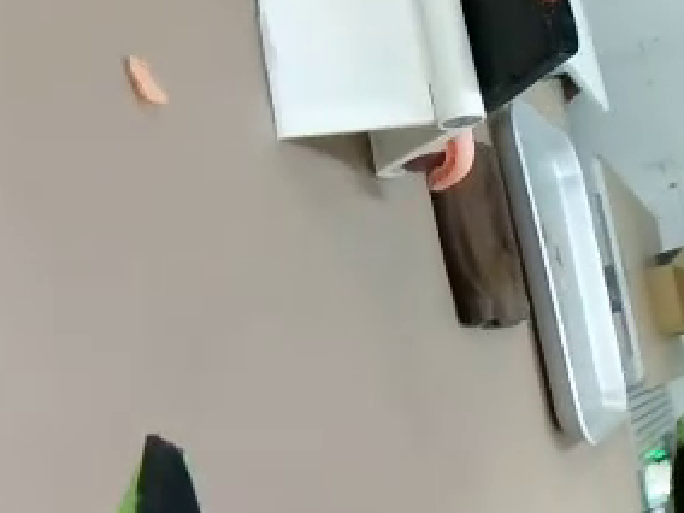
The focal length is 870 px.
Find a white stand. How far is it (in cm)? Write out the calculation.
Position in the image: (364, 34)
Endpoints: (269, 78), (469, 46)
Size in the image = √((469 − 269)² + (78 − 46)²) = 203 px
Real size ≈ 10.8 cm
Distance from the camera = focal length × real size / size in the image = 870 × 10.8 / 203 = 46.3 cm
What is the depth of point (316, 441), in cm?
41.0
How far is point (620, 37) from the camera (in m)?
4.117
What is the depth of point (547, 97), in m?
1.201
